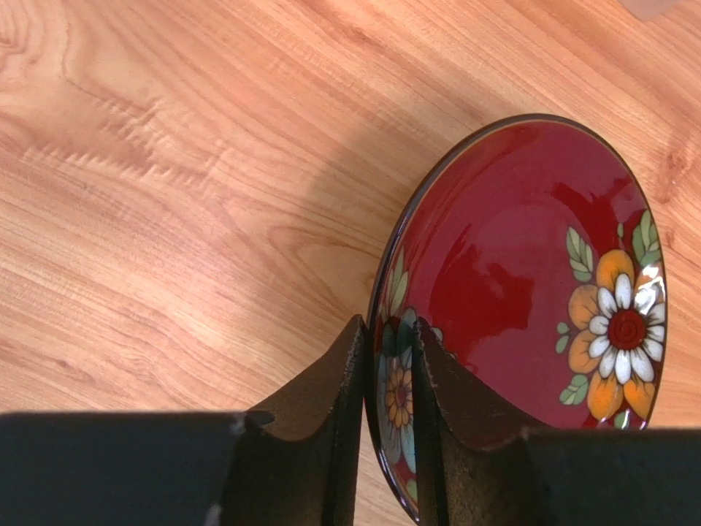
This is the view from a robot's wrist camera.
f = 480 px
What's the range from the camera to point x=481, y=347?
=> 174mm
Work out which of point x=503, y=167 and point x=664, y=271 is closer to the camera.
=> point x=503, y=167
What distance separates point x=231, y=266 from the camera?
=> 188mm
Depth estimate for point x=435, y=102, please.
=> 195mm
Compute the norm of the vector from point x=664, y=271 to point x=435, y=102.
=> 125mm
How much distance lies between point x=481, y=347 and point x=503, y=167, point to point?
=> 67mm
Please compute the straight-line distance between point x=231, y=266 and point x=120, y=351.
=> 51mm
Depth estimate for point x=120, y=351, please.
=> 184mm
